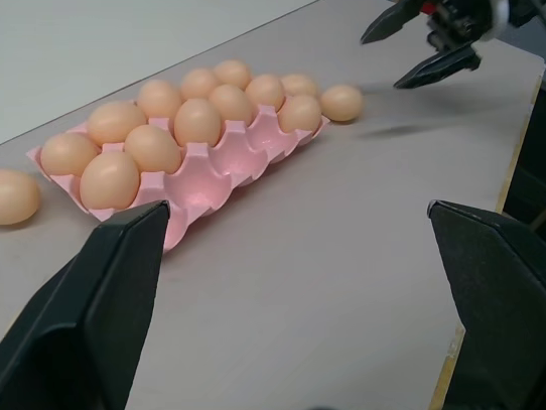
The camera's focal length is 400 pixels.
<question>From the camera, how far is the lone egg at column 0, row 197?
A) 38.5 inches
B) 19.5 inches
C) 9.8 inches</question>
<answer>C)</answer>
<question>Verify: the spot at pixel column 305, row 5 has smaller depth from the camera than the spot at pixel column 474, row 309.
A) No
B) Yes</question>
<answer>A)</answer>
<question>From the camera, how far is the spot at pixel column 288, row 319?
A) 10.1 inches
B) 5.2 inches</question>
<answer>A)</answer>
<question>From the camera's point of view, how much farther is the spot at pixel column 259, row 22 than the spot at pixel column 107, row 302?
A) 20.5 inches
B) 57.2 inches
C) 40.6 inches
D) 28.8 inches</question>
<answer>A)</answer>
<question>whats closer to the camera the spot at pixel column 508, row 382 or the spot at pixel column 198, row 366
A) the spot at pixel column 198, row 366
B) the spot at pixel column 508, row 382</question>
<answer>B)</answer>
<question>How much distance lies between the lone egg at column 0, row 197 and the spot at pixel column 305, row 5, point to point?
A) 13.5 inches
B) 23.2 inches</question>
<answer>B)</answer>
